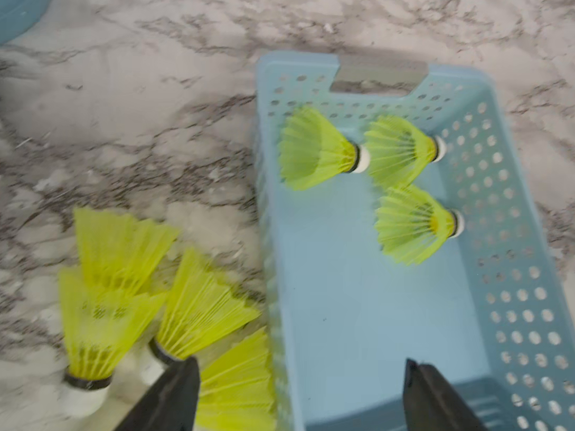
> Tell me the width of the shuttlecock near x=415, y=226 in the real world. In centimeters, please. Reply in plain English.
About 5.9 centimeters across.
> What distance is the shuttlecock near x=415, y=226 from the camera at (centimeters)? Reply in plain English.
Maybe 30.2 centimeters.
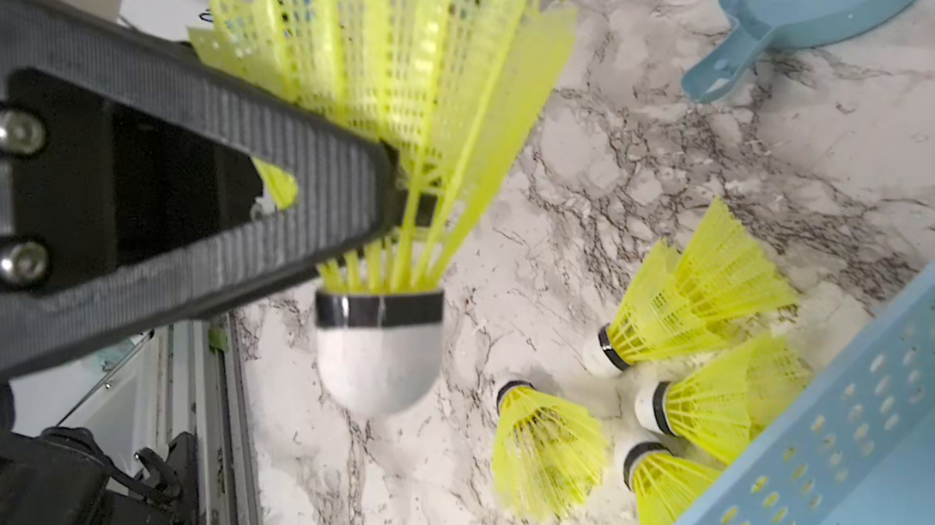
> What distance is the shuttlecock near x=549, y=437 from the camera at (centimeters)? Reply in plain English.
Maybe 29.9 centimeters.
